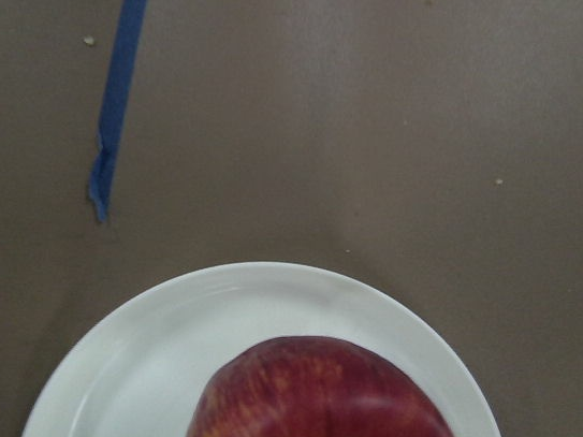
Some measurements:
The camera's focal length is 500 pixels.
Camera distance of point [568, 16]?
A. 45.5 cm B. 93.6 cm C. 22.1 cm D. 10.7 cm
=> C. 22.1 cm
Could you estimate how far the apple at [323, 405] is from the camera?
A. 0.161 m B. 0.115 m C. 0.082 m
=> A. 0.161 m
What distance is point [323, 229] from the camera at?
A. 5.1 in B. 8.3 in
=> B. 8.3 in
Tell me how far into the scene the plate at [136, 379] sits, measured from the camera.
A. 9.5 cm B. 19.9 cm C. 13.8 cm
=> B. 19.9 cm
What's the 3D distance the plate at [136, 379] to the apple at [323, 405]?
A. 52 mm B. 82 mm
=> B. 82 mm
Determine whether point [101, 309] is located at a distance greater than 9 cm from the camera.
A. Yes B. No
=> A. Yes
